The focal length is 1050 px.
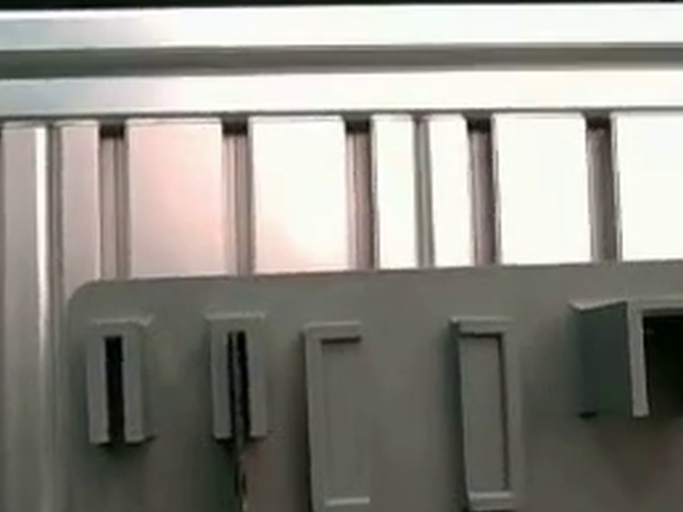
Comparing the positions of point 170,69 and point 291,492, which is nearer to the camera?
point 291,492

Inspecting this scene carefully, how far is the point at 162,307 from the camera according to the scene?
323 millimetres

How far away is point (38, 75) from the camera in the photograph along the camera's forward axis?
13.23 inches

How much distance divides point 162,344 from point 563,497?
135mm

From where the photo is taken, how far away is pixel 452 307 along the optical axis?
0.33m

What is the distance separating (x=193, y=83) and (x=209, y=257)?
0.06 m

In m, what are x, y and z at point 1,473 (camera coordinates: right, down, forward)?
(-0.107, 0.068, 0.317)

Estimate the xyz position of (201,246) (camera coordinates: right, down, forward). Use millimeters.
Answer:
(-45, -3, 333)

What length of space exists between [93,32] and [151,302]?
9.0 cm

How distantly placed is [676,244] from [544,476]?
8.8cm

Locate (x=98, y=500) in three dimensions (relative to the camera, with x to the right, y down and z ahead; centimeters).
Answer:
(-7.5, 7.5, 31.5)

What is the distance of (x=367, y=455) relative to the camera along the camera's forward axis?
318mm

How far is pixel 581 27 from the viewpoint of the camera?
35.6 cm

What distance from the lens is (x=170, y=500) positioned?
31.7 cm

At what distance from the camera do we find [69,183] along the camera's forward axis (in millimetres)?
331

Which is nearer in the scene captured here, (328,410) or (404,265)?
(328,410)

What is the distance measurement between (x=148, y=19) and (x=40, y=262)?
0.281 ft

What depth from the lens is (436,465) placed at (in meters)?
0.33

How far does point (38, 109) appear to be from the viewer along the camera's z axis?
0.33m

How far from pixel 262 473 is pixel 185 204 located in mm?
89
